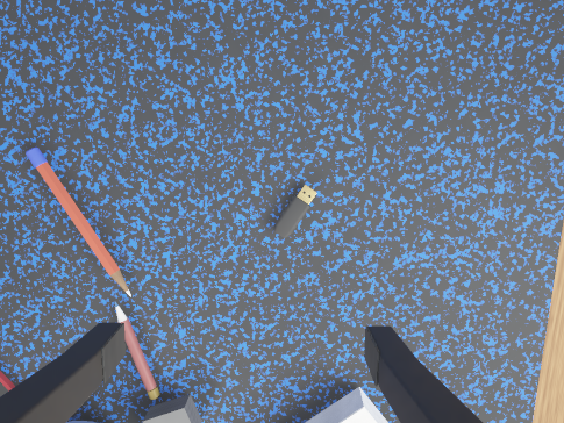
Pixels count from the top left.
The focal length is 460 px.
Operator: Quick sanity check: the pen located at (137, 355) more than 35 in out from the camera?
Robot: No.
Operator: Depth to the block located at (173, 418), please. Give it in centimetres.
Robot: Approximately 39.3 cm.
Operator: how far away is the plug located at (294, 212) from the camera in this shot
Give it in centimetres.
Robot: The camera is 37.1 cm from the plug located at (294, 212).
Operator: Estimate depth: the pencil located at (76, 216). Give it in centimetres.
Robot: The camera is 37.7 cm from the pencil located at (76, 216).
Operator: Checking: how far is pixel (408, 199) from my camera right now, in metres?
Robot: 0.374 m, roughly.
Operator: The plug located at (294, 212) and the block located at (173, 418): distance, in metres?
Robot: approx 0.206 m
